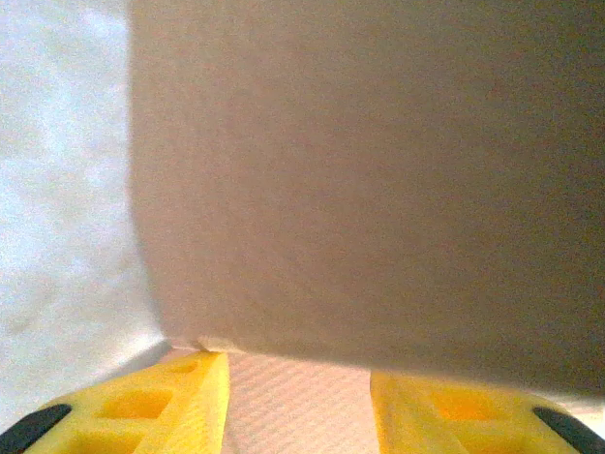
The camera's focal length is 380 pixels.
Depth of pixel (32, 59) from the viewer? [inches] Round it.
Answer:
5 in
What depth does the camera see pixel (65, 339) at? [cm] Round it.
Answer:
13 cm
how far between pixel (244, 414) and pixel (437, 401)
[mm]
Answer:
101 mm
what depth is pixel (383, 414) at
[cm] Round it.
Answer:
8 cm
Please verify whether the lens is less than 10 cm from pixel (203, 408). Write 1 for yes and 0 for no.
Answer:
1
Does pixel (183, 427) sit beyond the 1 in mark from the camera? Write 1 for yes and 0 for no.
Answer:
1
